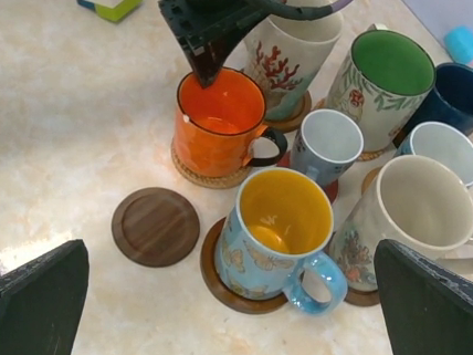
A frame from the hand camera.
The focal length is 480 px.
With respect to the gripper, is the brown coaster at pixel (155, 222) located on the left or on the right?
left
The brown coaster at pixel (155, 222) — how far ahead of the fingertips along the approach axis? (in inches)
8.2
